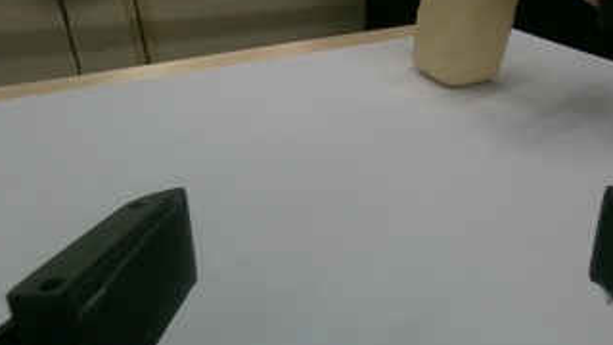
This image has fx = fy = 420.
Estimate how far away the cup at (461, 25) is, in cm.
45.2
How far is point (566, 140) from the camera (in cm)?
37.8
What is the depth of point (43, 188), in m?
0.271
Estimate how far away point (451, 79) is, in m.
0.452
